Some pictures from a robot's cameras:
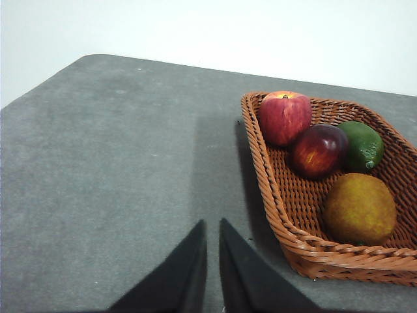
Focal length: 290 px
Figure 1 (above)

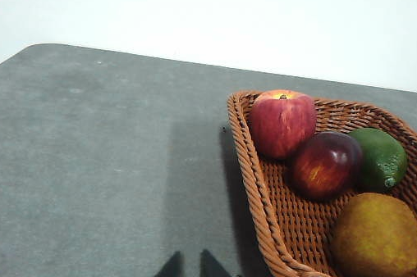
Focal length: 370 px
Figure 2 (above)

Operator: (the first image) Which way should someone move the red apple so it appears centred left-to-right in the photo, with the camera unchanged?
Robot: left
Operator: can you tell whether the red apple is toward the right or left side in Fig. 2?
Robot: right
